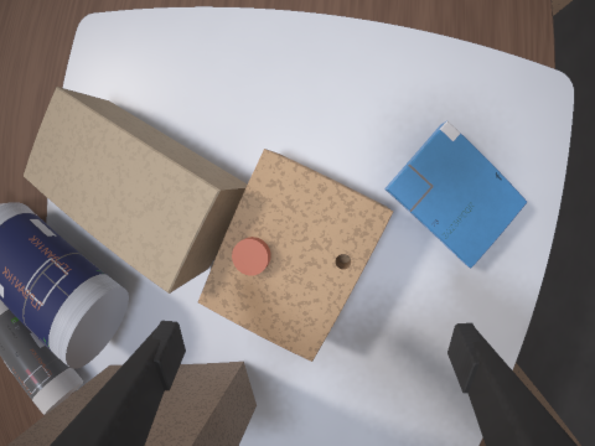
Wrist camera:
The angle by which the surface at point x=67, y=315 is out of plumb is 58 degrees.
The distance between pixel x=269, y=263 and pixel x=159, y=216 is 5.9 cm.
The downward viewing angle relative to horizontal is 79 degrees.
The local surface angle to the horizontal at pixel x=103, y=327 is 90 degrees.
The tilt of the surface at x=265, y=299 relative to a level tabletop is 0 degrees.
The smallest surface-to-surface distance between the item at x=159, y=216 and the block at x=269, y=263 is 0.5 cm.
